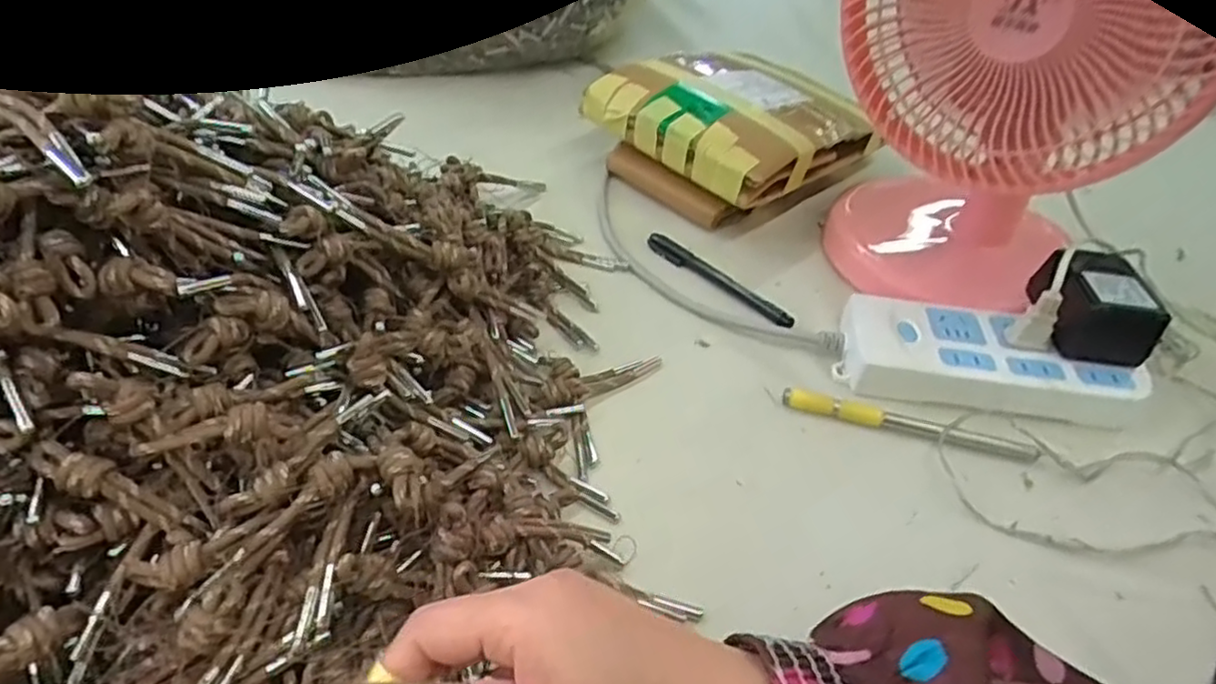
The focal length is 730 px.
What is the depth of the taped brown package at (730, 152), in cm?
64.8
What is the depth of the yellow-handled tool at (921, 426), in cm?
44.3
